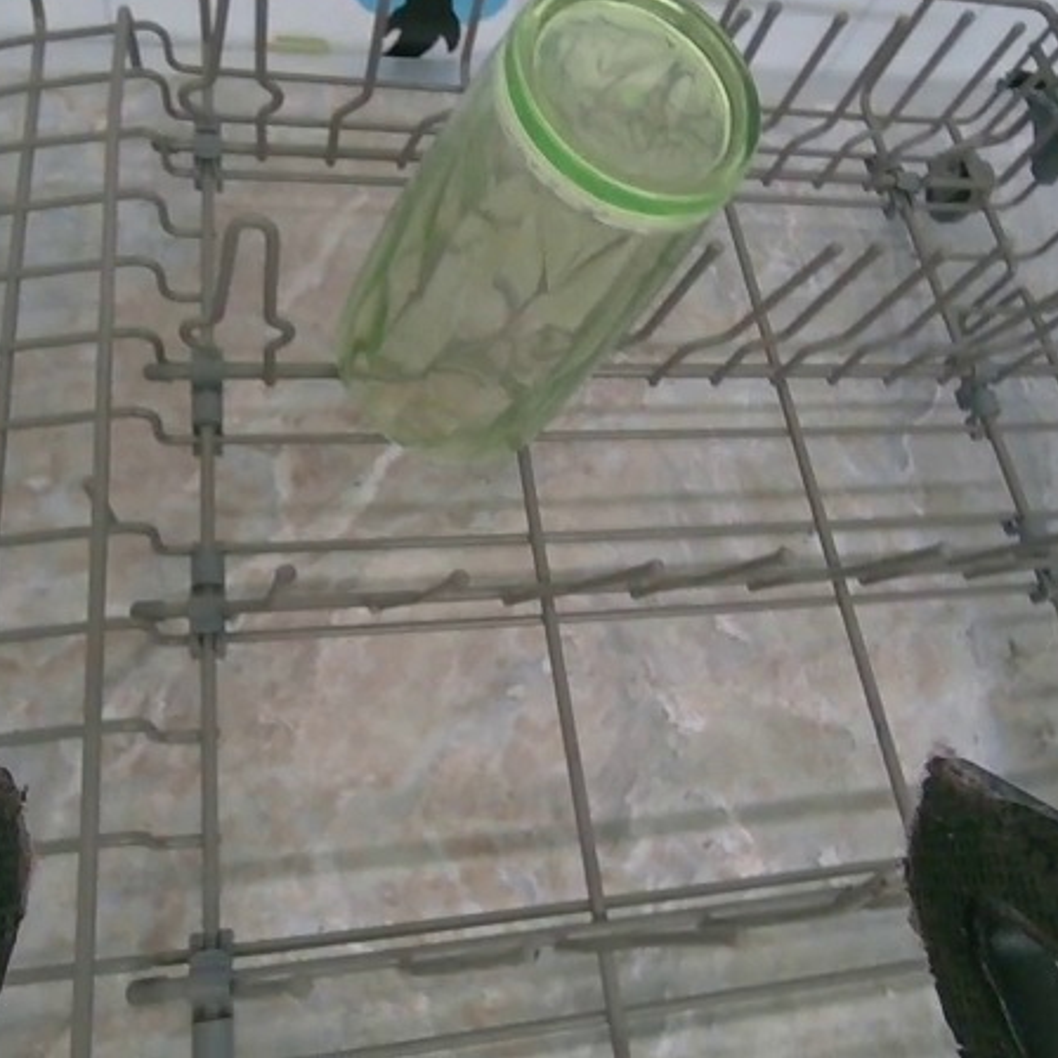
How far should the jaws open to grab the translucent green plastic tumbler at (572, 175)? Tell me briefly.
I'd estimate 66 mm.
What's the camera's distance to the translucent green plastic tumbler at (572, 175)? Tell me briefly.
Estimated at 192 mm.
Need the translucent green plastic tumbler at (572, 175)'s length. Tell me briefly.
Roughly 146 mm at its longest.
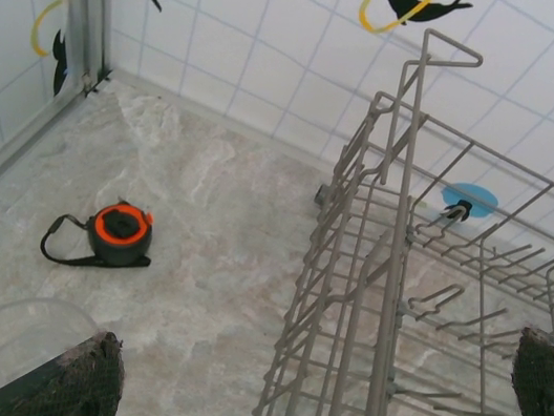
How far should the jaws open to grab the orange-and-black tape measure at (120, 230)? Tell me briefly.
I'd estimate 50 mm.
What's the camera's distance to the dish rack at (418, 294)? Tell me briefly.
Estimated at 514 mm.
Need the orange-and-black tape measure at (120, 230)'s length. Tell me briefly.
Roughly 99 mm at its longest.
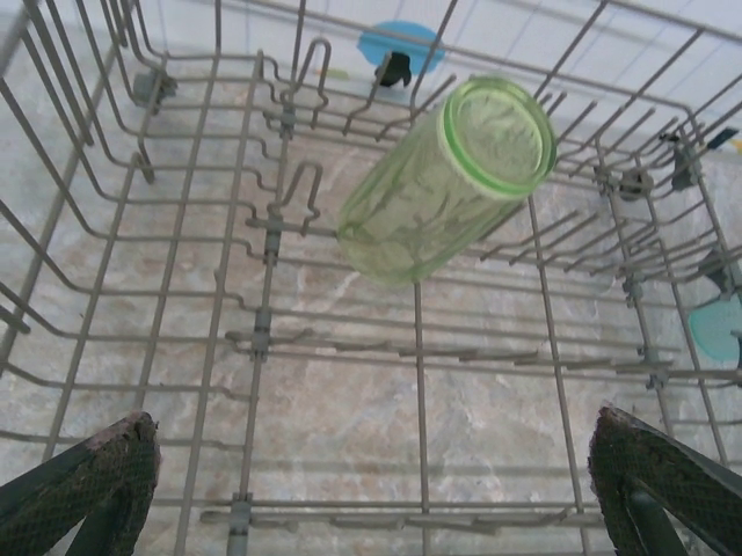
What's the camera's distance to the translucent green plastic tumbler at (478, 155)? Tell me briefly.
Estimated at 208 mm.
